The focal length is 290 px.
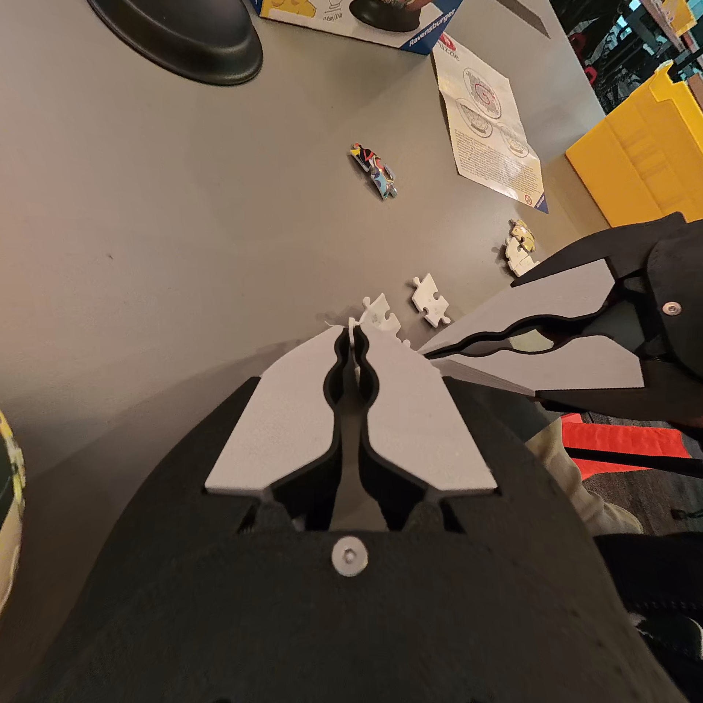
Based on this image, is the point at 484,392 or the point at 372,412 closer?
the point at 372,412

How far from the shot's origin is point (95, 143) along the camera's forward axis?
0.435ft

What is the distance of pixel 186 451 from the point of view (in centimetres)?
7.1

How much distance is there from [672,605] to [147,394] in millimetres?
274

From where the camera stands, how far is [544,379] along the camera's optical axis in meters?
0.14

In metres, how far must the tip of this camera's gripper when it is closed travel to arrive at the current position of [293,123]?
0.15

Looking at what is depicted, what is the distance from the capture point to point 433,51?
308 millimetres

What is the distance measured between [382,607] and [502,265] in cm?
28.4

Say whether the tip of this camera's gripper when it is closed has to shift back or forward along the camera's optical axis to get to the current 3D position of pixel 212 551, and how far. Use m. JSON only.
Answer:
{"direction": "back", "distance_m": 0.093}

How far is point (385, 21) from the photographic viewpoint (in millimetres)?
248

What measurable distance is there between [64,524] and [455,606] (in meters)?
0.12

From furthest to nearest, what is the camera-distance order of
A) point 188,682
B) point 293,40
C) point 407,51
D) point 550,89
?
point 550,89 > point 407,51 > point 293,40 > point 188,682

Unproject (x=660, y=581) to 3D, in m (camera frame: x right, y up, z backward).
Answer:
(0.173, -0.129, -0.165)

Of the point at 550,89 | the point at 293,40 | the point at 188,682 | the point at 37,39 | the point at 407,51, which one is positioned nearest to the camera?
the point at 188,682

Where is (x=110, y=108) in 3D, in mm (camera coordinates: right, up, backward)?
(-114, 115, -140)

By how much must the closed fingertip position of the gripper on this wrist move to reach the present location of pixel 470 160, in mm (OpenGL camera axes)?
(116, 176, -146)

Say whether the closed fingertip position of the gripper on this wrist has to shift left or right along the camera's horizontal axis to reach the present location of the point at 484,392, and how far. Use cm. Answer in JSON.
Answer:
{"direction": "right", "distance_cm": 9.6}

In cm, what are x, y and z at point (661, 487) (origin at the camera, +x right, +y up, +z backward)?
(189.2, -83.4, -180.3)

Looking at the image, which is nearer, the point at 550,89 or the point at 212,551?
the point at 212,551

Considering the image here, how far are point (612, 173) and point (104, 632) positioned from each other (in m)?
0.59

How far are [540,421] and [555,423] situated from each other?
8.7cm

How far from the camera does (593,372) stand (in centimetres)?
13.6

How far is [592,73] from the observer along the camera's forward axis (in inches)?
91.82

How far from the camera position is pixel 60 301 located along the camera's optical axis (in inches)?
4.42

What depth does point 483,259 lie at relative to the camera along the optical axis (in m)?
0.26

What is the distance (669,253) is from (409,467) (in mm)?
155

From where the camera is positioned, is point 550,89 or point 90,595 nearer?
point 90,595
